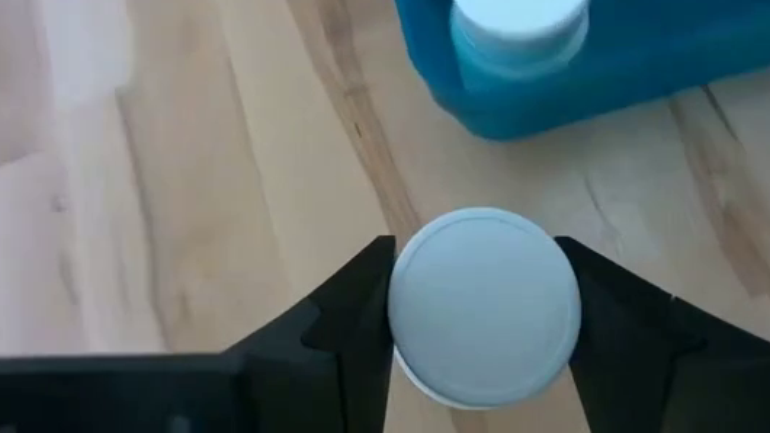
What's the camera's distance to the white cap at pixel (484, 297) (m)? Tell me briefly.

0.085 m.

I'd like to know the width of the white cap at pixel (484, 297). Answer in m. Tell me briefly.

Best guess: 0.035 m.

